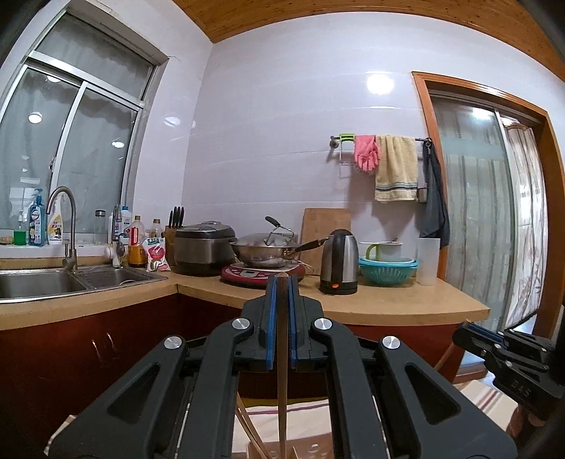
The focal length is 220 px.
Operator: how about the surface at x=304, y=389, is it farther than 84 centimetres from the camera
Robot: No
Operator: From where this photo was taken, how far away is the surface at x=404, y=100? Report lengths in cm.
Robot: 102 centimetres
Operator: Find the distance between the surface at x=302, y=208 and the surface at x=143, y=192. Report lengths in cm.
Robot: 101 centimetres
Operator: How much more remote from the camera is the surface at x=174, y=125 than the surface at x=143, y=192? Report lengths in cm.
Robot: 19 centimetres
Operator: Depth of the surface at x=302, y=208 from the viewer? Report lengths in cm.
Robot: 121 centimetres
